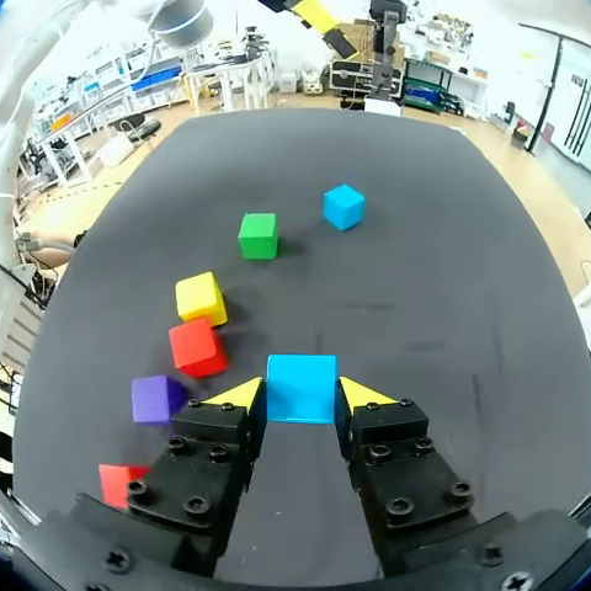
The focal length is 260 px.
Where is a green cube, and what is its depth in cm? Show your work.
Pixel: (259, 227)
Edge pixels: (258, 213), (258, 259)
Apparent size = 259 − 213 = 46 px
True size ≈ 4.1 cm
Distance from the camera = focal length × true size / apparent size = 260 × 4.1 / 46 = 23.2 cm
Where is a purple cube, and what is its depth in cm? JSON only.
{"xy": [158, 394], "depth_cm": 13.5}
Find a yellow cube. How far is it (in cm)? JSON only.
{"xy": [198, 296], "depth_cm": 17.8}
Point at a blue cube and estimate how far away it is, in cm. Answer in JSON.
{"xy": [299, 381], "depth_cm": 10.3}
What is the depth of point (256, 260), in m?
0.236
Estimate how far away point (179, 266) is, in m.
0.231
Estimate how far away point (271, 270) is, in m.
0.229
